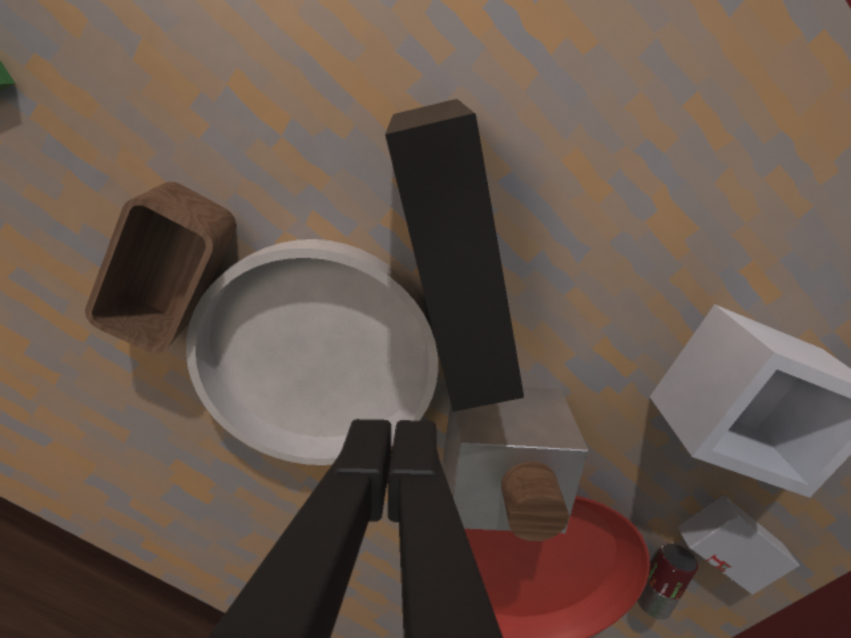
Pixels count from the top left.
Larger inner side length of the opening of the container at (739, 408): 65 mm
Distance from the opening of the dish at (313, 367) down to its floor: 18 mm
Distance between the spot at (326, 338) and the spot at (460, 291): 119 mm
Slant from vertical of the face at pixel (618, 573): 51°
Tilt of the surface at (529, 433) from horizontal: 90°
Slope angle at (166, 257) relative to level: 0°
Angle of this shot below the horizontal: 64°
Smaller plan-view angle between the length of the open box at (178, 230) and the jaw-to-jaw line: 60°
